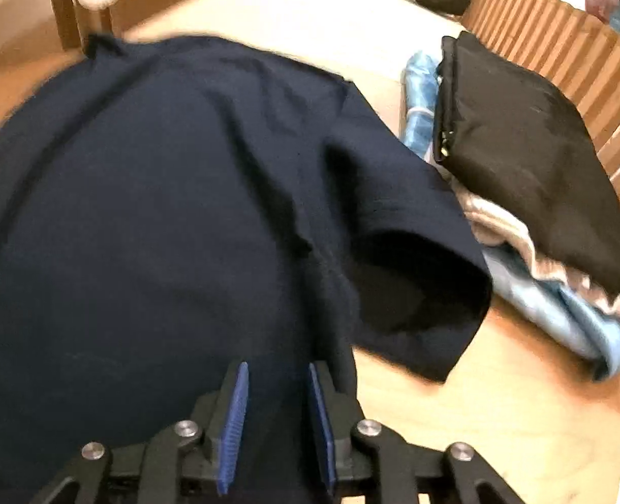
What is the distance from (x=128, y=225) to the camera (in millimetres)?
155

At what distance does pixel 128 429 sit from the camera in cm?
10.3

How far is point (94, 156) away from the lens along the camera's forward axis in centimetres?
17.9

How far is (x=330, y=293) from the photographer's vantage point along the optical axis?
140 millimetres

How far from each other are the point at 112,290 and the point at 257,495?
0.391ft

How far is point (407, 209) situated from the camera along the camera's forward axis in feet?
0.439

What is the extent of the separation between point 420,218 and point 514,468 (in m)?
0.145

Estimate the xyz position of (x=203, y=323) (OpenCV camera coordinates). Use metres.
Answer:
(-0.048, 0.032, 0.134)

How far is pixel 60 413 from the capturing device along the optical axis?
0.097 meters

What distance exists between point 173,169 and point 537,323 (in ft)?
0.802

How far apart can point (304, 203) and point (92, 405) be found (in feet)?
0.492

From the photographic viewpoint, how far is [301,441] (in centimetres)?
11.3

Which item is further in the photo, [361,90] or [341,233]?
[361,90]

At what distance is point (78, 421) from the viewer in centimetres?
9.8

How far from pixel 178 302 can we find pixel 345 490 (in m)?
0.111

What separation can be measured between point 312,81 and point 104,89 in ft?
0.621

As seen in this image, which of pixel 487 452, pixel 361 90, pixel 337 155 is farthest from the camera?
pixel 361 90

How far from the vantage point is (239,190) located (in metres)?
0.176

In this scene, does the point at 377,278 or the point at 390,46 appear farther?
the point at 390,46

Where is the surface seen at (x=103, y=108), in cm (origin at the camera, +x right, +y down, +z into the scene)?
(-17.3, -13.2, 20.8)

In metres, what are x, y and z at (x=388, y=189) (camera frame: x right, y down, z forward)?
(0.038, -0.030, 0.145)

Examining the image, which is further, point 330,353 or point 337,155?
point 337,155

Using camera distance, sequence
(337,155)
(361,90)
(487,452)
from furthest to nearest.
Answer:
(361,90), (337,155), (487,452)
